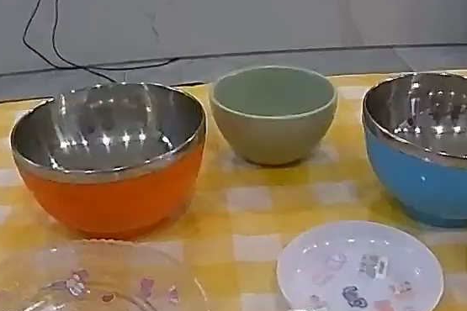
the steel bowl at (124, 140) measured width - 11.1 centimetres
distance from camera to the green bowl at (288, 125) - 42.2 centimetres
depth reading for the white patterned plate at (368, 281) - 34.4 centimetres
